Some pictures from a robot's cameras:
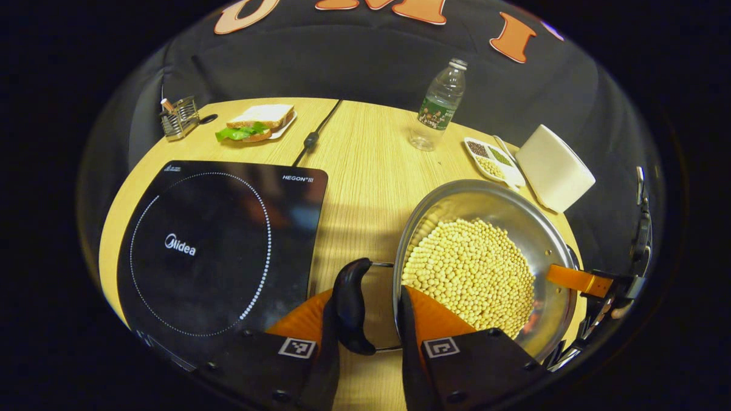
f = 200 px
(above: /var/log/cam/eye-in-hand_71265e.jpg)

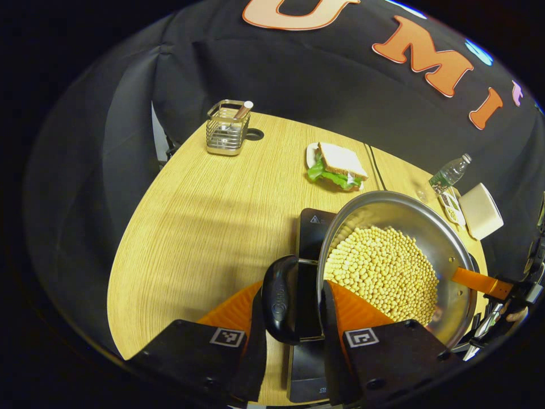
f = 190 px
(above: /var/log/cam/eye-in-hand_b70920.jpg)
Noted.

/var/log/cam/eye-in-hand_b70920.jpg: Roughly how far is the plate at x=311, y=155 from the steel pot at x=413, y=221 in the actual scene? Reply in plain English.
The segment joining the plate at x=311, y=155 and the steel pot at x=413, y=221 has a length of 23.5 centimeters.
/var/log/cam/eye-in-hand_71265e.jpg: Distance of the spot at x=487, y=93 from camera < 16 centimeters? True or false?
false
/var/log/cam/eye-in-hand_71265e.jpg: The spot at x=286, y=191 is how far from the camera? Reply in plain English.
From the lens, the spot at x=286, y=191 is about 17.7 centimeters away.
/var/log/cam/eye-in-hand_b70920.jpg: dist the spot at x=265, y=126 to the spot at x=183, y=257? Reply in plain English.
The vector from the spot at x=265, y=126 to the spot at x=183, y=257 has a length of 37.2 centimeters.
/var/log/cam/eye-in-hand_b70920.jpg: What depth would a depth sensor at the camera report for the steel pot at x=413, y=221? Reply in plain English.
Judging by eye, the steel pot at x=413, y=221 is 19.9 centimeters from the camera.
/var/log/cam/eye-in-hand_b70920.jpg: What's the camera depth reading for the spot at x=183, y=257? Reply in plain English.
The distance from the camera to the spot at x=183, y=257 is 18.8 centimeters.
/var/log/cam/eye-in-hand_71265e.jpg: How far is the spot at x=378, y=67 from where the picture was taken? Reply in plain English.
The z-distance from the camera to the spot at x=378, y=67 is 35.7 centimeters.
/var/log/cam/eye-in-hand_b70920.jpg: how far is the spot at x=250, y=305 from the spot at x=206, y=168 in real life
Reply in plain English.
A straight line from the spot at x=206, y=168 to the spot at x=250, y=305 would be 24.1 centimeters long.
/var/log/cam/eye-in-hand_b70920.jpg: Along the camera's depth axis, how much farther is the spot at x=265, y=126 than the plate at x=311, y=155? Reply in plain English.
The offset in depth of the spot at x=265, y=126 relative to the plate at x=311, y=155 is 6.6 centimeters.
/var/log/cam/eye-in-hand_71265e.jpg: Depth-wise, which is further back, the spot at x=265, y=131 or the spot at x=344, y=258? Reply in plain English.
Between the spot at x=265, y=131 and the spot at x=344, y=258, the one lying at greater depth is the spot at x=265, y=131.
